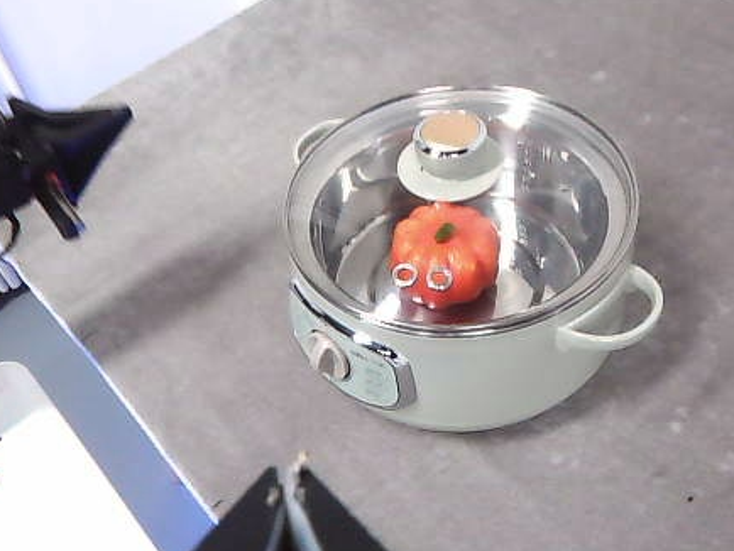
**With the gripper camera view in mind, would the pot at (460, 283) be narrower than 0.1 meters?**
no

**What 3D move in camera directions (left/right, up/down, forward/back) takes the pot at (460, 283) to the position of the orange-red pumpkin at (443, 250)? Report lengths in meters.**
0.013 meters to the left / 0.023 meters up / 0.002 meters back

